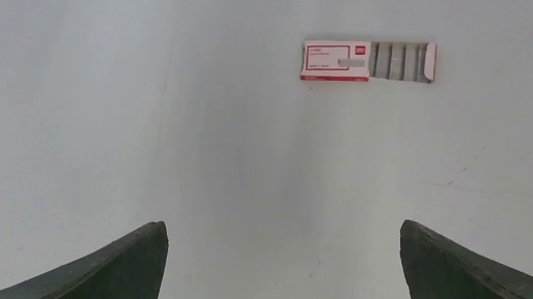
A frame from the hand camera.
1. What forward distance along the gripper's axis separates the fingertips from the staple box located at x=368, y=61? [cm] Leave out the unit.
26.3
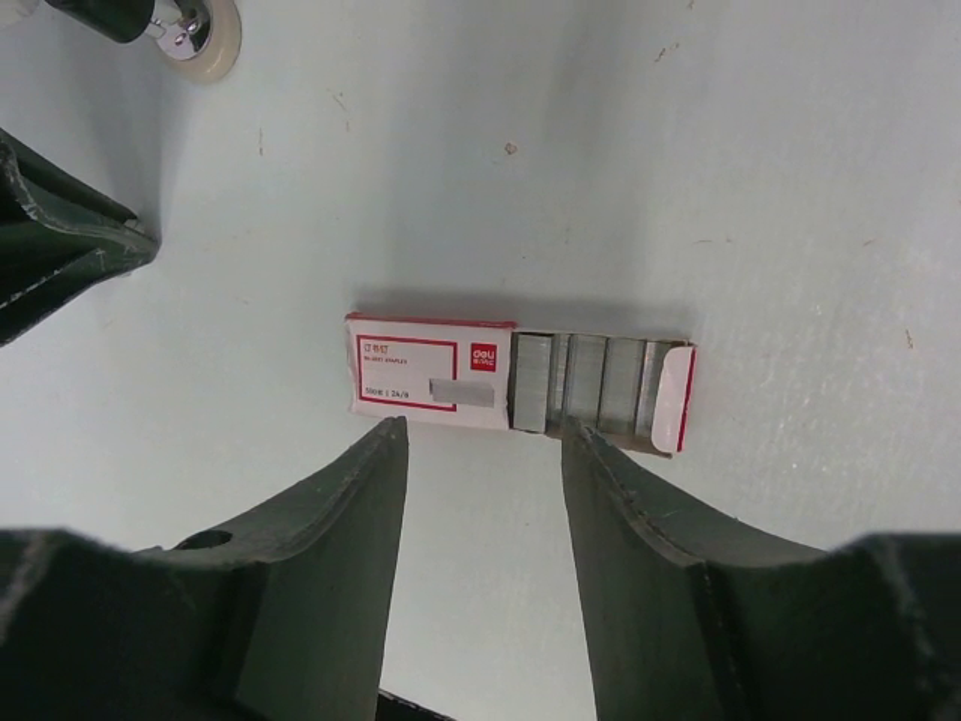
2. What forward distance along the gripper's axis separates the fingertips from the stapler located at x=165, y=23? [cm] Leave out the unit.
15.2
